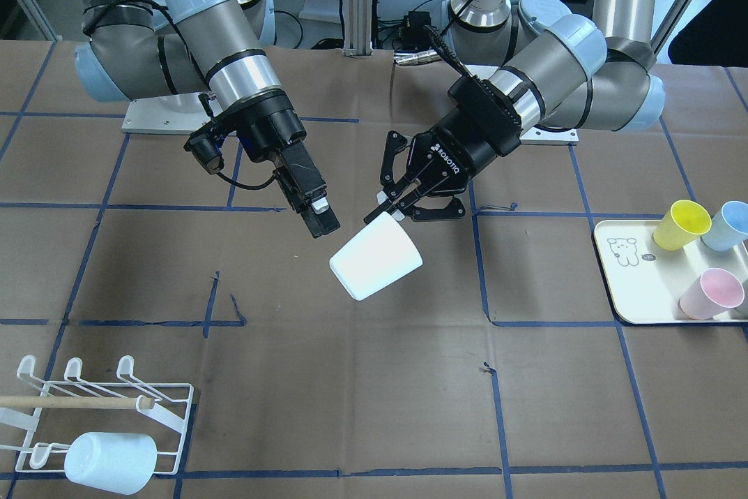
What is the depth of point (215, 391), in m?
0.790
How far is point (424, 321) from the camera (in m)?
0.863
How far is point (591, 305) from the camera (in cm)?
89.6
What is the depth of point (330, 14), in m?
2.281
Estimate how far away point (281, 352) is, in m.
0.824
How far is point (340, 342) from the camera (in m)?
0.836
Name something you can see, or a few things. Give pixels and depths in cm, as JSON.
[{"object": "pink cup", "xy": [717, 291], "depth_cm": 87.4}, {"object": "white wire cup rack", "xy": [65, 412], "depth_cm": 75.6}, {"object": "yellow cup", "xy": [684, 222], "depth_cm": 93.7}, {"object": "cream plastic tray", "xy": [646, 282], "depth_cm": 92.0}, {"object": "aluminium frame post", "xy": [357, 10], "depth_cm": 109.0}]
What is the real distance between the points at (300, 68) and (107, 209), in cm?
53.7
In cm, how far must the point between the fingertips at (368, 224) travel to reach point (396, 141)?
9.8
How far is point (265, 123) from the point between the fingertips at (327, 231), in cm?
14.3
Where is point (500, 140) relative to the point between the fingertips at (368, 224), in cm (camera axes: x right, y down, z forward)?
13.2, -7.7, -7.6
